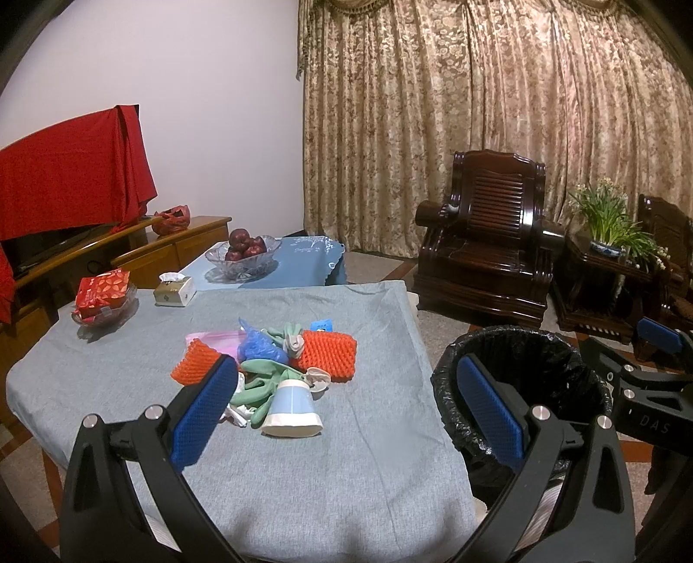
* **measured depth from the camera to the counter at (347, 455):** 0.29 metres
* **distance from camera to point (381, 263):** 2.33 metres
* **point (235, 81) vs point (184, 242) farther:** point (235, 81)
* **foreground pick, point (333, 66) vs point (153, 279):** point (153, 279)
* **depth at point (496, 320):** 1.40 metres
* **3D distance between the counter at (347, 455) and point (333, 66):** 2.95 metres
